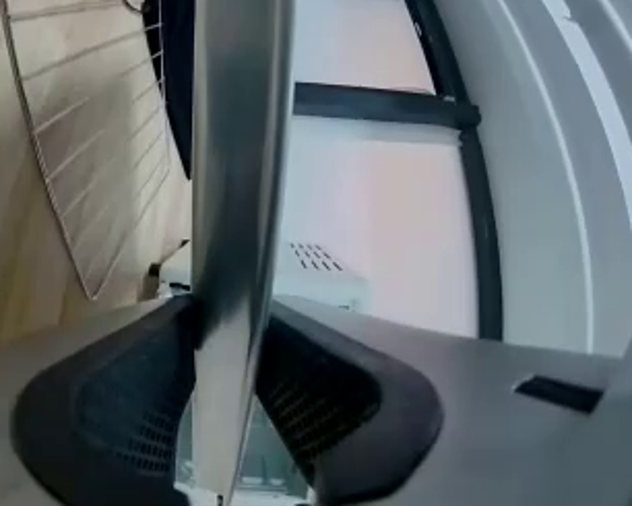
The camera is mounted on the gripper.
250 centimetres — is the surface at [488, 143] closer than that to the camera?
Yes.

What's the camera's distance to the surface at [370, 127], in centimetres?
The depth is 120 centimetres.

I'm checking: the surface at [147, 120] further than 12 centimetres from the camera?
Yes.

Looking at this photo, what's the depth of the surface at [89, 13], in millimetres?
I'd say 124 millimetres.

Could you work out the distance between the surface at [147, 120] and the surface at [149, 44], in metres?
Best guess: 0.08 metres.

